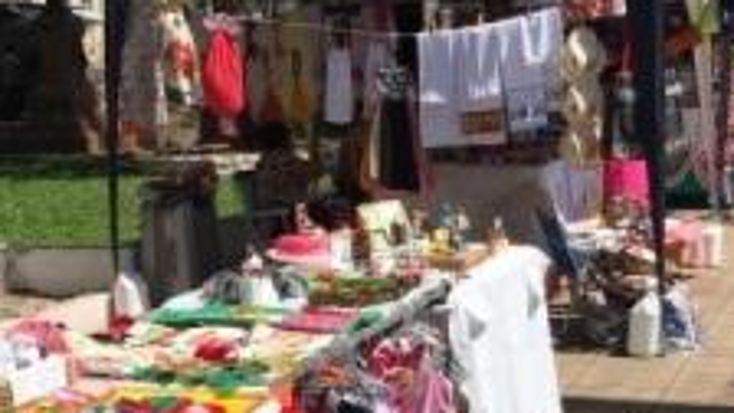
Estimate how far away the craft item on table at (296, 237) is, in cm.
767.8
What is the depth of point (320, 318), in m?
6.35
